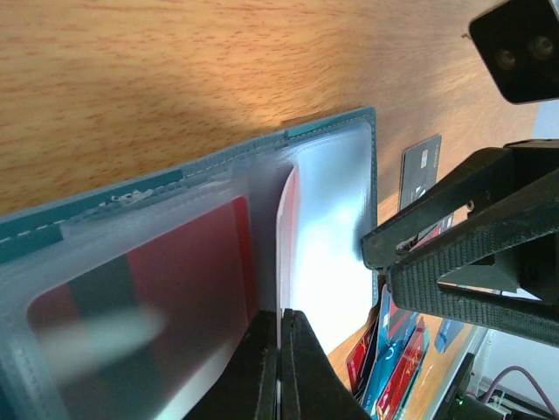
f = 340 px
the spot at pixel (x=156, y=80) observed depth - 8 centimeters
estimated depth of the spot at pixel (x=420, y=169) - 21 centimeters
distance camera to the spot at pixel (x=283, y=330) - 8 centimeters
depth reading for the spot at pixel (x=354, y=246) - 16 centimeters
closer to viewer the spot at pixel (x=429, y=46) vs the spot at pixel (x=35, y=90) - the spot at pixel (x=35, y=90)
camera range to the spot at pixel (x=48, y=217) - 7 centimeters
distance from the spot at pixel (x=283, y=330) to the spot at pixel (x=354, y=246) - 9 centimeters
